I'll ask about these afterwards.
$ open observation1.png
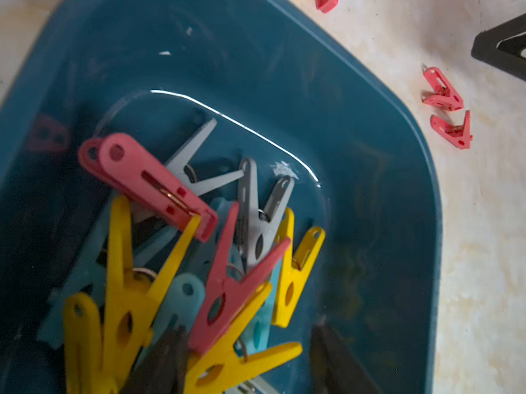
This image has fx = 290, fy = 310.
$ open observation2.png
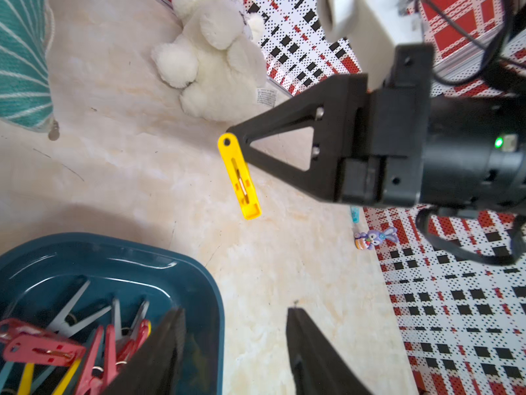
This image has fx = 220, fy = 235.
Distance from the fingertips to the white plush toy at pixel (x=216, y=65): 0.306m.
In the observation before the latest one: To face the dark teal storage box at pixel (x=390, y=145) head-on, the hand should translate 0.068m right and 0.037m up.
